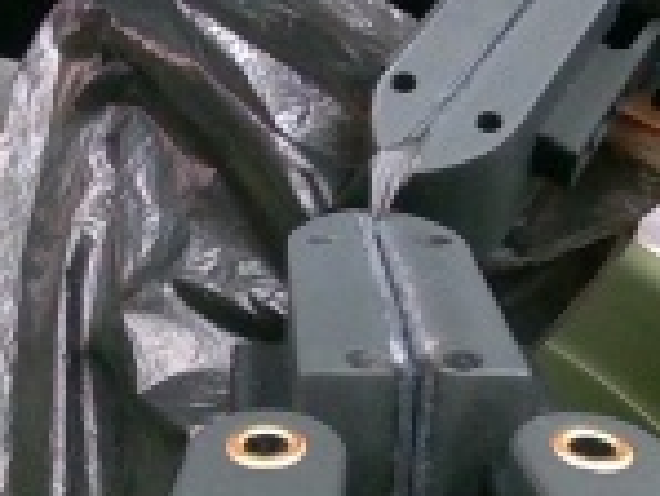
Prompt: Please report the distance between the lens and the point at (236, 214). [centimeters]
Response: ~15.1 centimeters

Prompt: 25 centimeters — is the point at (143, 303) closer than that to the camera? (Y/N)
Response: Y

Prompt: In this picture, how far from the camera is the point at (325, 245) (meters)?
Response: ~0.103 meters

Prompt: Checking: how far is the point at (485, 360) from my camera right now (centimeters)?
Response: ~8.1 centimeters

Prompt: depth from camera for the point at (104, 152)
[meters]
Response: ~0.160 meters

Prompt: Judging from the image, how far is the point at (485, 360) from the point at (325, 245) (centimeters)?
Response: ~2.8 centimeters

